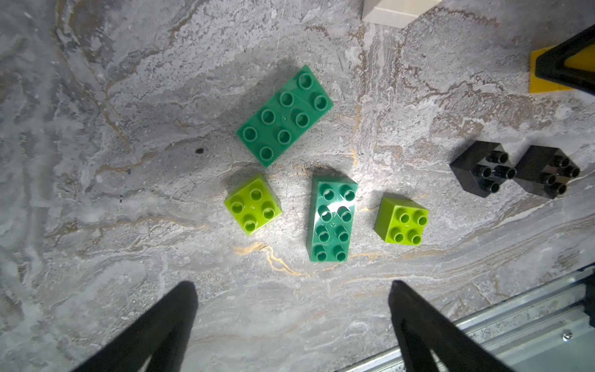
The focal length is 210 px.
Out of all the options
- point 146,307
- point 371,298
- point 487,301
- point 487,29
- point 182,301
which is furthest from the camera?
point 487,301

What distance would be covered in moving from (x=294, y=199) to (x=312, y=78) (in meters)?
0.09

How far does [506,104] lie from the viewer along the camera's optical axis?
0.572 ft

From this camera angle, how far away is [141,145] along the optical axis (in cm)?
14.8

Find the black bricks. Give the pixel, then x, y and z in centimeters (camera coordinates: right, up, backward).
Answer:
(479, 167), at (14.6, 0.7, -16.4)

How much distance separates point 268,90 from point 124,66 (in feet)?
0.30

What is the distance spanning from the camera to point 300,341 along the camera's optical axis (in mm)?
208

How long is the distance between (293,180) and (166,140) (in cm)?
9.6

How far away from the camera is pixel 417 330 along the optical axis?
3.07 inches

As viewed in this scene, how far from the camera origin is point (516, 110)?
17.7 centimetres

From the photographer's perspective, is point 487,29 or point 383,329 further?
point 383,329

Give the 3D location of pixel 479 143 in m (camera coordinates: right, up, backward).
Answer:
(0.156, 0.027, -0.175)

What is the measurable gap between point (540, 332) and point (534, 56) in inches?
11.33

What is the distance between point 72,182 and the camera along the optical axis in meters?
0.15

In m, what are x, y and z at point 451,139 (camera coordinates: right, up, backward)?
(0.133, 0.030, -0.176)

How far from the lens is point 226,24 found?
0.14 meters

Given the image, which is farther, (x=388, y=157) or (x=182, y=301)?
(x=388, y=157)

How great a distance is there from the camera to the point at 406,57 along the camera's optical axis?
15.6 cm
